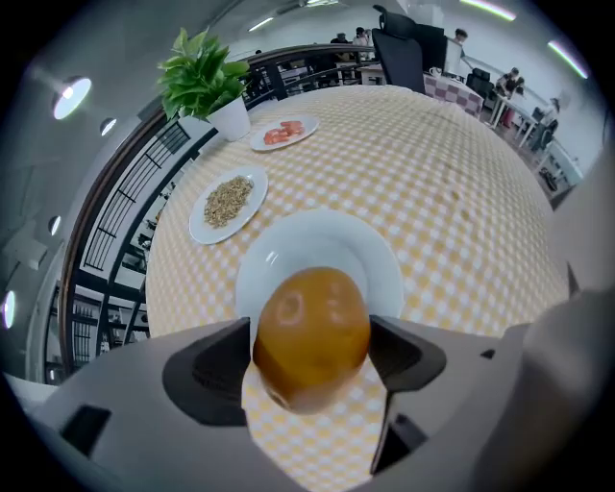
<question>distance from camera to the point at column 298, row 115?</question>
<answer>That's 28.1cm.</answer>
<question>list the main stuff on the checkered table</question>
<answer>plates, food, potted plant</answer>
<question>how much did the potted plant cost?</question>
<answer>Can't tell the plant's price from a photo.</answer>
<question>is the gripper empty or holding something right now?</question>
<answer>holding a round orange object</answer>
